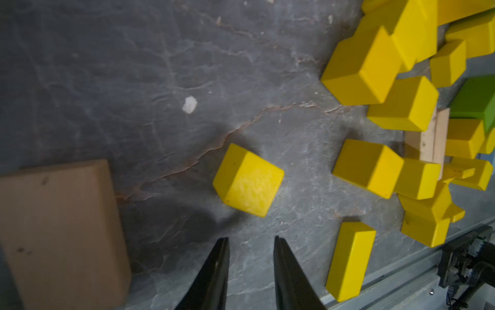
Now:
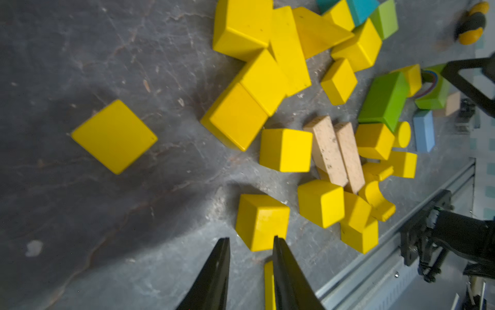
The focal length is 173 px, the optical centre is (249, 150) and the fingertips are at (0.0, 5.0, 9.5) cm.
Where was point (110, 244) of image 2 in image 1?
[242, 133]
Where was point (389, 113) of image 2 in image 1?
[488, 111]
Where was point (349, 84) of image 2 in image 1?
[459, 69]
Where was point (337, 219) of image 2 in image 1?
[426, 197]
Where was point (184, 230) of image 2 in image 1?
[296, 151]
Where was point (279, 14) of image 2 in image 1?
out of view
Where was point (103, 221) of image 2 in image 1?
[244, 107]
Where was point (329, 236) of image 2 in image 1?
[393, 222]
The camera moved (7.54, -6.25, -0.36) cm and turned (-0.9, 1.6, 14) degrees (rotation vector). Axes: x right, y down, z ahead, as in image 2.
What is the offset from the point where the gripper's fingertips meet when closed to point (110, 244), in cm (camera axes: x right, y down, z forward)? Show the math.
In image 1: (242, 133)
Lens distortion: small
Without the rotation = (242, 133) rotated by (0.9, -1.6, -14) degrees = (233, 133)
Disparity in x = 233 − 110 = 123 px
Pixels from centre = 233 − 249 = -16 px
Depth = (focal length × move right − pixels from centre × move ahead) ÷ disparity = (173 × 7.54 − (-16) × (-0.36)) ÷ 123 = (1304.42 − 5.76) ÷ 123 = 1298.66 ÷ 123 = 10.6 cm
Right of the camera ≈ -8.5 cm
Down from the camera ≈ 5.4 cm
From the fingertips = (right, down, depth) − fingertips = (-8.5, 5.4, 10.6) − (0.0, 5.0, 9.5) = (-8.5, 0.4, 1.1) cm
Between the fingers? no
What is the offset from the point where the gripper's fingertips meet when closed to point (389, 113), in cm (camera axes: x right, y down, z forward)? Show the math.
In image 1: (488, 111)
Lens distortion: small
Without the rotation = (488, 111) rotated by (0.9, -1.6, -14) degrees = (460, 55)
Disparity in x = 460 − 389 = 71 px
Pixels from centre = 460 − 249 = 211 px
Depth = (focal length × move right − pixels from centre × move ahead) ÷ disparity = (173 × 7.54 − 211 × (-0.36)) ÷ 71 = (1304.42 − (-75.96)) ÷ 71 = 1380.38 ÷ 71 = 19.4 cm
Right of the camera ≈ 15.8 cm
Down from the camera ≈ -3.9 cm
From the fingertips = (right, down, depth) − fingertips = (15.8, -3.9, 19.4) − (0.0, 5.0, 9.5) = (15.8, -8.9, 9.9) cm
Between the fingers? no
